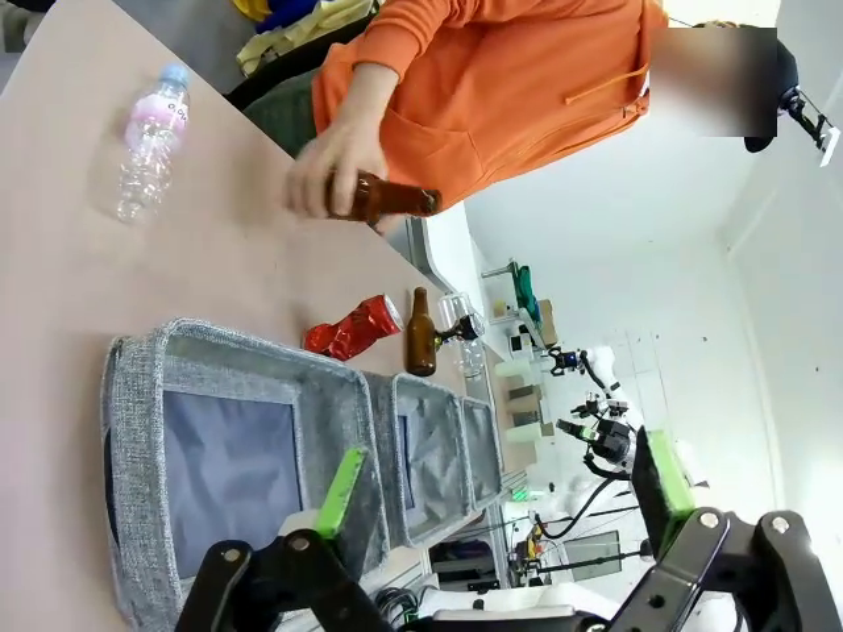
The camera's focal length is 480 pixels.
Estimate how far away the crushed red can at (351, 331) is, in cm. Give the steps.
Real span ≈ 4.5 cm
Edge pixels: (344, 318), (362, 351)
Span in the image = √((362 − 344)² + (351 − 318)²) = 38 px
Depth = focal length × real span / span in the image = 480 × 4.5 / 38 = 56.8 cm
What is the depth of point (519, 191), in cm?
288.6
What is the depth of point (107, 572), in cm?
25.3
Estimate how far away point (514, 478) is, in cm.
223.7
